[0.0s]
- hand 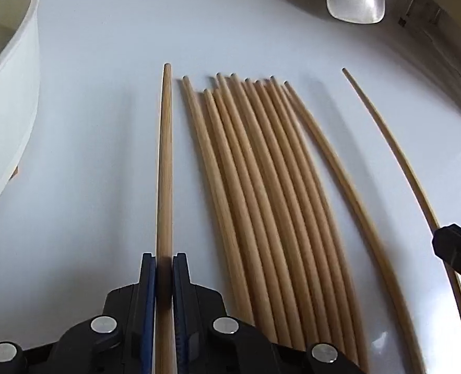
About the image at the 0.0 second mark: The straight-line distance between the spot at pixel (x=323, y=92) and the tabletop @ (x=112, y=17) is 0.202 meters.
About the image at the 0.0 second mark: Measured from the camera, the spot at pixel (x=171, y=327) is 0.114 meters away.
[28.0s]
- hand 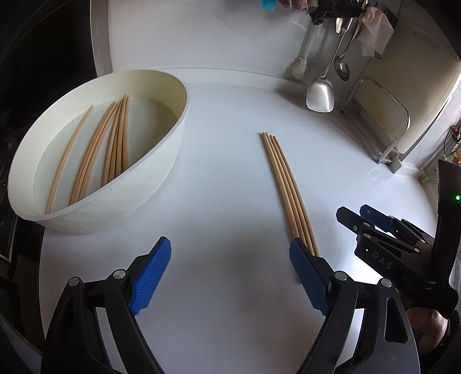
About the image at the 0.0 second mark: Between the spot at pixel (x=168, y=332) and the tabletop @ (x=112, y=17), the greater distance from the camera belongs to the tabletop @ (x=112, y=17).
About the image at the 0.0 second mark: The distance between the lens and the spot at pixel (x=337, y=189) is 0.200 meters.
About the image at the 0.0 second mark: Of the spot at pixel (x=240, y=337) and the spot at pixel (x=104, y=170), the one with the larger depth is the spot at pixel (x=104, y=170).
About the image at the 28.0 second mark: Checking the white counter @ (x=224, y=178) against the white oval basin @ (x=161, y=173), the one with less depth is the white oval basin.
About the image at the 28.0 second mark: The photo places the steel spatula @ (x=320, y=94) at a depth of 0.341 meters.
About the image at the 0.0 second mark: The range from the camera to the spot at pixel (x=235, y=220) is 0.173 meters.
